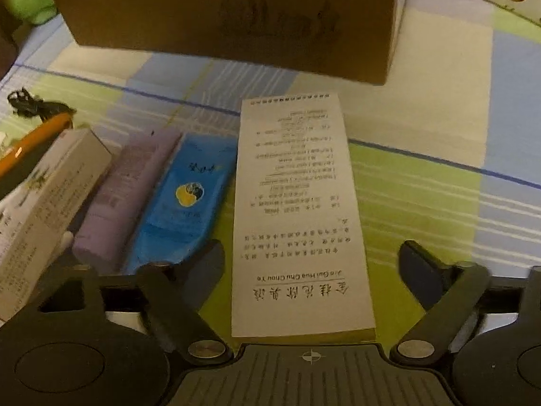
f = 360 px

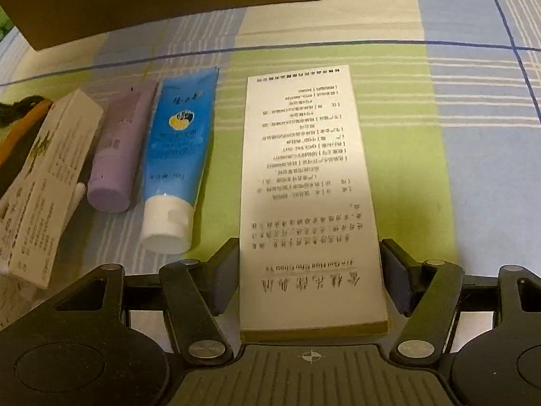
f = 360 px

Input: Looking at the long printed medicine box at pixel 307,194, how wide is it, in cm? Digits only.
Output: 5.3
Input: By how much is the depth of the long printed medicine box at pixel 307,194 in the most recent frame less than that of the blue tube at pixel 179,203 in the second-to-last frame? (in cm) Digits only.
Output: 5.8
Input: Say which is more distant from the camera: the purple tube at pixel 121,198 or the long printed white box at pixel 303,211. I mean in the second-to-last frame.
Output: purple tube
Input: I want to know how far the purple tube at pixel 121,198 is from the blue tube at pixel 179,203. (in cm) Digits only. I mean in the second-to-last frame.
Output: 3.6
